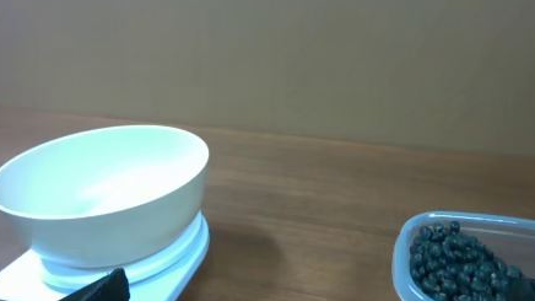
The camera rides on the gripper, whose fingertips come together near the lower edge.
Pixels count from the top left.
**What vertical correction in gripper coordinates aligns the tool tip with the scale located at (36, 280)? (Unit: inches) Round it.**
6 inches down.

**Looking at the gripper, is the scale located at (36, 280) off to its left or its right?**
Left.

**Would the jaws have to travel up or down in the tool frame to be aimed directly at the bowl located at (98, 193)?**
Down.

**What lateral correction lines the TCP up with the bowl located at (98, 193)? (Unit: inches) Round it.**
9 inches to the left.

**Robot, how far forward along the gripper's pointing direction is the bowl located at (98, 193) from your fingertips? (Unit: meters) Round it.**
0.27 meters.

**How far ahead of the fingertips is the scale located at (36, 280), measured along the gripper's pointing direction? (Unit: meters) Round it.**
0.17 meters.

